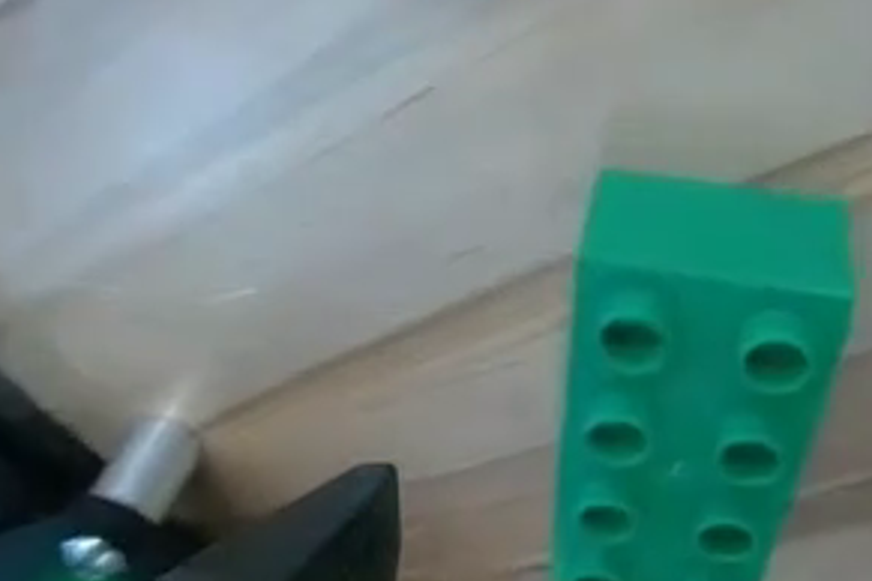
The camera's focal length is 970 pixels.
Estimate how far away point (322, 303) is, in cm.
14.3
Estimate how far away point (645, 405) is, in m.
0.120
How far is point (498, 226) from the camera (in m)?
0.129
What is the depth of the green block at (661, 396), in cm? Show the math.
Actual size ≈ 3.1 cm
Opposite edges: (565, 384), (823, 417)
Size in pixels = √((823 - 565)² + (417 - 384)²) = 260 px
Distance from the camera = focal length × actual size / size in pixels = 970 × 3.1 / 260 = 11.6 cm
